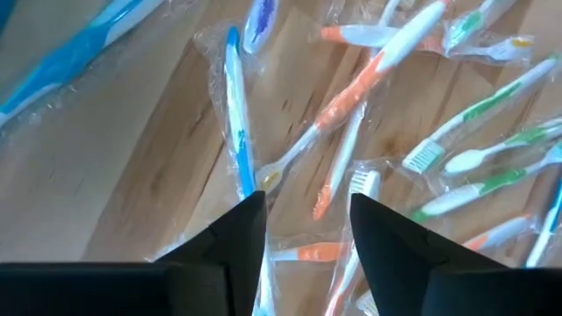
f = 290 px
lateral offset of the blue toothbrush near (63, 64) from the gripper fingers? Round it.
0.11 m to the left
How far from the tips of my gripper is the blue-and-white handle near (545, 231)? Round it.
Approximately 0.28 m
If I'm looking through this camera, how far away is the blue toothbrush near (63, 64)? Round it.
Approximately 0.13 m
